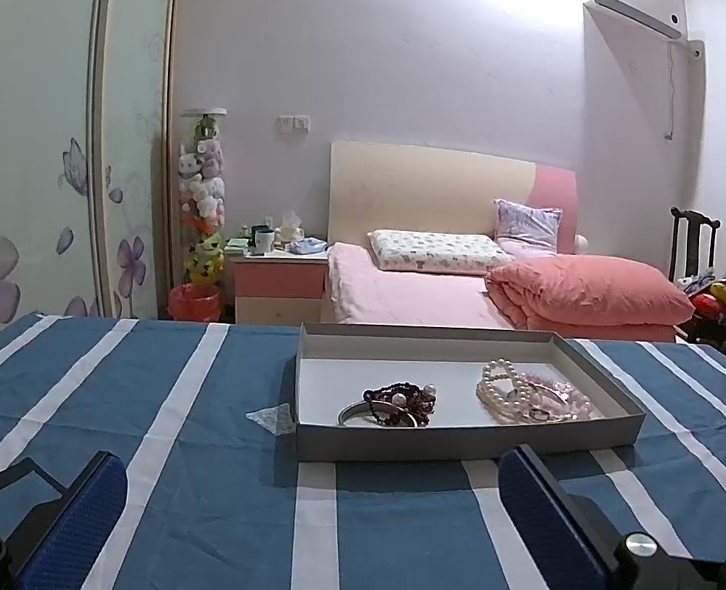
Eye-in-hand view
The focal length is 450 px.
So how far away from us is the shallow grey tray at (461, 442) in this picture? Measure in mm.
335 millimetres or so.
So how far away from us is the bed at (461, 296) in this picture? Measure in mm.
1802 millimetres or so.
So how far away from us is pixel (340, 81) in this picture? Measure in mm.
2244 millimetres or so.
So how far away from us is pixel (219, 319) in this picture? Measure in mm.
2256 millimetres or so.
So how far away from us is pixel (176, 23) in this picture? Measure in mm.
2010 millimetres or so.
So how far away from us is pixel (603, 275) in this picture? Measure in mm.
1421 millimetres or so.
